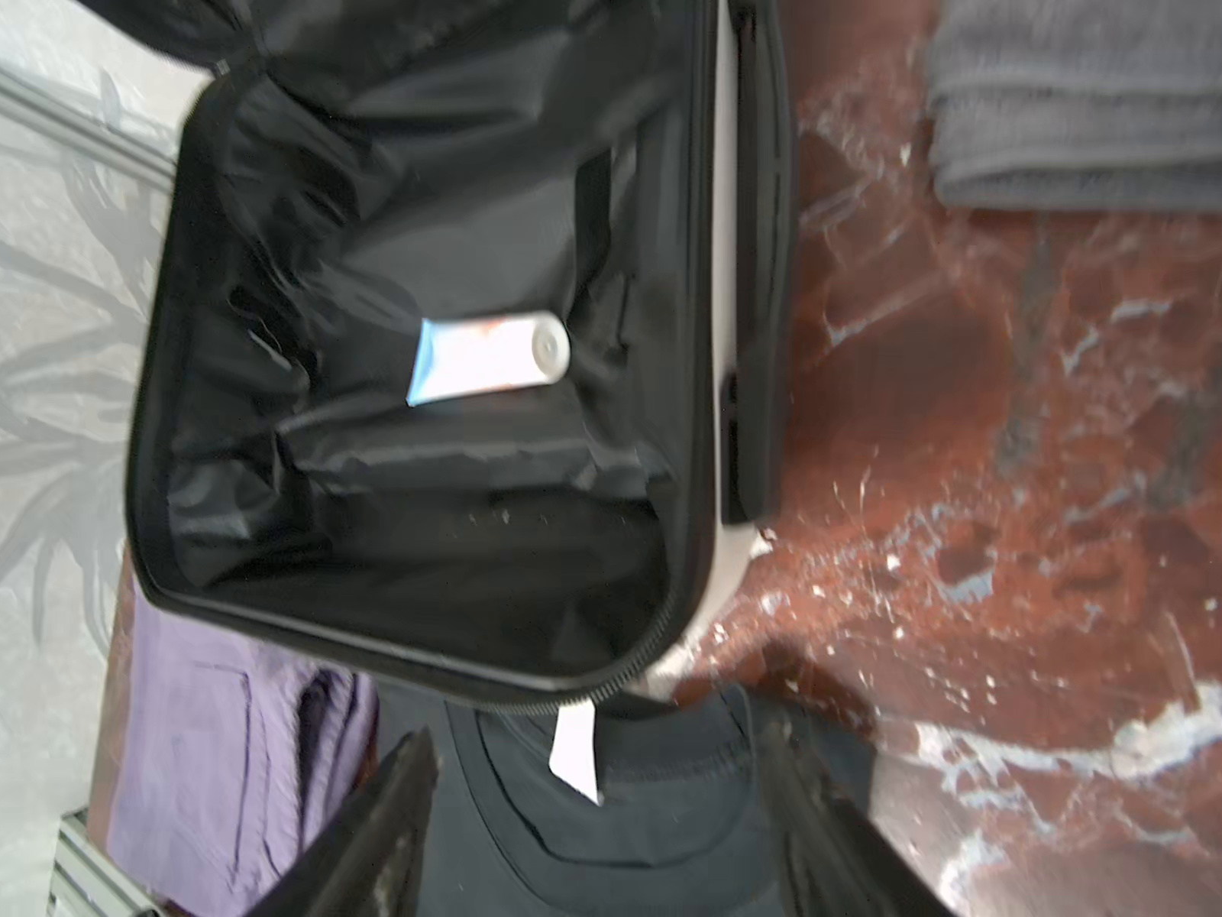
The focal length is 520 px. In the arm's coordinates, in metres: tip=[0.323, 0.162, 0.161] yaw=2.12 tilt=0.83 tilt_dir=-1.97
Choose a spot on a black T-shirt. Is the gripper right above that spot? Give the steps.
Black T-shirt: at (632, 834)
Spot straight below the gripper: (776, 645)
Gap right in the picture ~ -0.058 m
Gap up in the picture ~ -0.071 m
Picture right, in the arm's axes = (cos(yaw), sin(yaw)) = (cos(2.12), sin(2.12)) = (-0.522, 0.853)
Picture up, in the arm's axes = (-sin(yaw), cos(yaw)) = (-0.853, -0.522)
Move = gap right * picture right + gap up * picture up = -0.058 * (-0.522, 0.853) + (-0.071) * (-0.853, -0.522) = (0.091, -0.012) m
New position = tip + move = (0.323, 0.162) + (0.091, -0.012) = (0.414, 0.150) m
Length of the move = sqrt(0.091**2 + (-0.012)**2) = 0.092 m
Lined up (within 0.02 m)? 0.092 >= 0.02, so no
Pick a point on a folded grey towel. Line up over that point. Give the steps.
Folded grey towel: at (1148, 104)
Spot straight below the gripper: (776, 645)
Gap right in the picture ~ 0.132 m
Gap up in the picture ~ 0.169 m
Picture right, in the arm's axes = (cos(yaw), sin(yaw)) = (cos(2.12), sin(2.12)) = (-0.522, 0.853)
Picture up, in the arm's axes = (-sin(yaw), cos(yaw)) = (-0.853, -0.522)
Move = gap right * picture right + gap up * picture up = 0.132 * (-0.522, 0.853) + 0.169 * (-0.853, -0.522) = (-0.213, 0.024) m
New position = tip + move = (0.323, 0.162) + (-0.213, 0.024) = (0.110, 0.186) m
Length of the move = sqrt((-0.213)**2 + 0.024**2) = 0.214 m
Already lined up (within 0.02 m)? 0.214 >= 0.02, so no
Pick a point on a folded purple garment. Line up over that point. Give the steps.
Folded purple garment: at (211, 754)
Spot straight below the gripper: (776, 645)
Gap right in the picture ~ -0.417 m
Gap up in the picture ~ -0.100 m
Picture right, in the arm's axes = (cos(yaw), sin(yaw)) = (cos(2.12), sin(2.12)) = (-0.522, 0.853)
Picture up, in the arm's axes = (-sin(yaw), cos(yaw)) = (-0.853, -0.522)
Move = gap right * picture right + gap up * picture up = -0.417 * (-0.522, 0.853) + (-0.100) * (-0.853, -0.522) = (0.303, -0.304) m
New position = tip + move = (0.323, 0.162) + (0.303, -0.304) = (0.626, -0.142) m
Length of the move = sqrt(0.303**2 + (-0.304)**2) = 0.429 m
Already lined up (within 0.02 m)? 0.429 >= 0.02, so no
